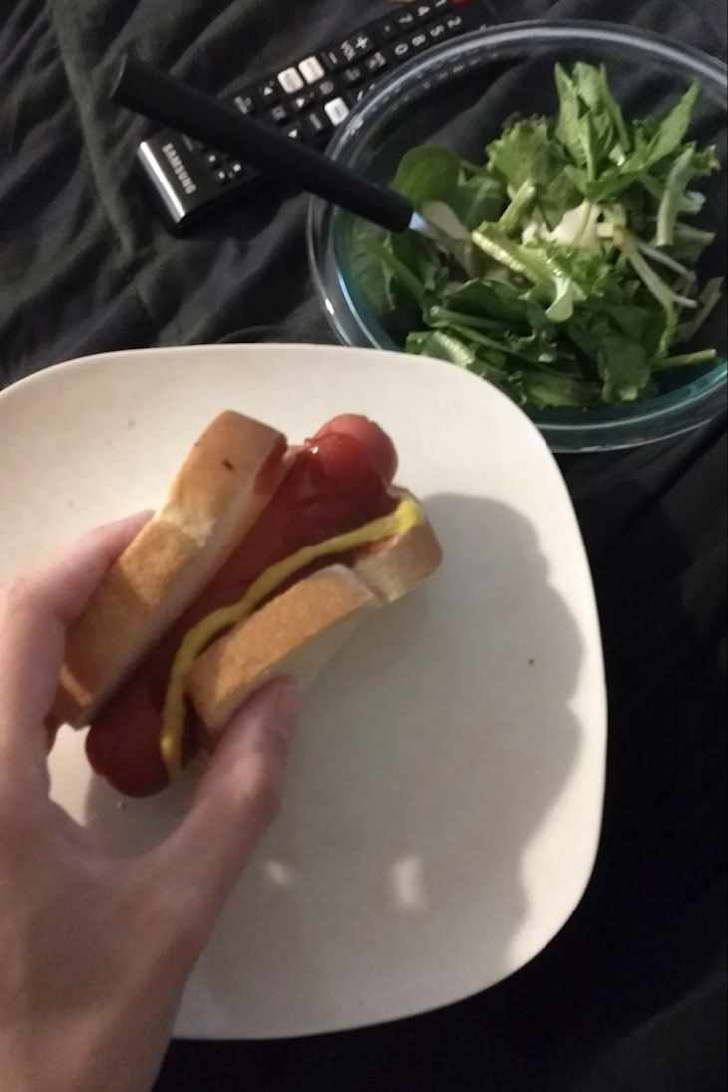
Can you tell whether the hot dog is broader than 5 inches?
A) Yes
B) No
B
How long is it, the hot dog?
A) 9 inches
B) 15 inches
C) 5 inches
C
